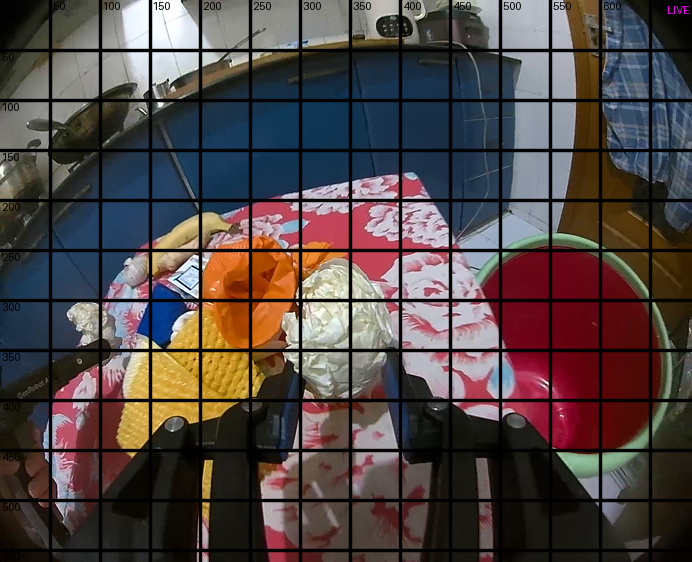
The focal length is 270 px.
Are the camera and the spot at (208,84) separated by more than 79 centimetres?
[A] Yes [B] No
[B] No
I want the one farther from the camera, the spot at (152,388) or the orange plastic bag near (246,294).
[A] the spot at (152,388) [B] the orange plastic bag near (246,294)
[B] the orange plastic bag near (246,294)
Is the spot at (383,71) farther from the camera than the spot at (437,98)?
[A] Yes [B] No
[B] No
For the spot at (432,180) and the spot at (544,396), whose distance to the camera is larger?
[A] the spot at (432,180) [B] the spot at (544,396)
[A] the spot at (432,180)
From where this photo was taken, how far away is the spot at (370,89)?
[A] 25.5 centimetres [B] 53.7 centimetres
[B] 53.7 centimetres
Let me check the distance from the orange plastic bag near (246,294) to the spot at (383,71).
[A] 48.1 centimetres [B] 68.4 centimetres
[B] 68.4 centimetres
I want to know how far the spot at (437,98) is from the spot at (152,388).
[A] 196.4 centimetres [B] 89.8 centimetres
[B] 89.8 centimetres
